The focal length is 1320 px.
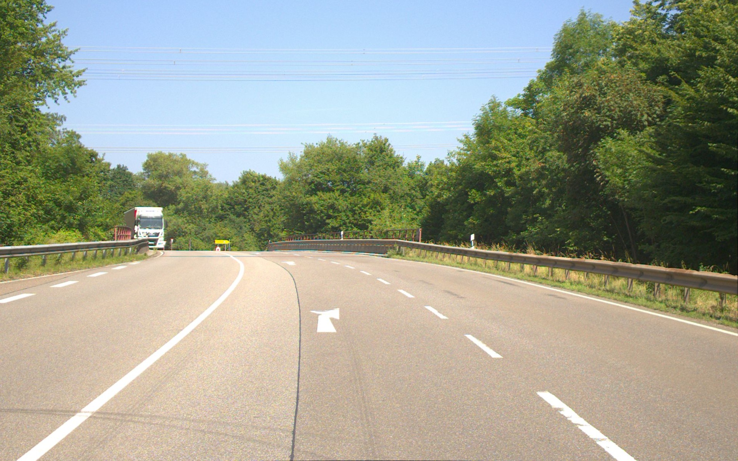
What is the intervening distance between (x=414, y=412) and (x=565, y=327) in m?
8.63

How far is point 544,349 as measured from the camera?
15.5m

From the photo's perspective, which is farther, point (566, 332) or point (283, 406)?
point (566, 332)

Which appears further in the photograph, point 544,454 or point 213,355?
point 213,355

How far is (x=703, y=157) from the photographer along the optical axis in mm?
33446

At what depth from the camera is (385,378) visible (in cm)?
1250

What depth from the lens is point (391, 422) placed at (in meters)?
9.83

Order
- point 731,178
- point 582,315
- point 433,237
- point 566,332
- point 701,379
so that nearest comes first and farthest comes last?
1. point 701,379
2. point 566,332
3. point 582,315
4. point 731,178
5. point 433,237

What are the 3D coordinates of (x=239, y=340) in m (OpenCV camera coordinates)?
(-1.55, 1.40, 16.13)

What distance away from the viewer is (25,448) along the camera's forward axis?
8.55m

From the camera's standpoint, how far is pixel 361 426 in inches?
376

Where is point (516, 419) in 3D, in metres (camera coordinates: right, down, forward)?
(1.14, 1.46, 9.99)

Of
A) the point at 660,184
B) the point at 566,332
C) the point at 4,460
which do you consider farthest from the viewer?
the point at 660,184

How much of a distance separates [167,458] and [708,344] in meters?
9.68

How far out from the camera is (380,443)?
28.9ft

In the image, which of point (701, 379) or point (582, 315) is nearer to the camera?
point (701, 379)

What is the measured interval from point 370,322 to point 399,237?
47.7 metres

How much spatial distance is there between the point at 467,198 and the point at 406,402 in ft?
182

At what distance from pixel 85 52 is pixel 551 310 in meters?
52.1

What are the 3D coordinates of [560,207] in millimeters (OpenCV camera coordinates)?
(8136, -758, 55339)

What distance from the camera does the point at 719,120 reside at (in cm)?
3083

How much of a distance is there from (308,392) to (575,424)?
2696 mm

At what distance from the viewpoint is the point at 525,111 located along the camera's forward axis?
62.6 m
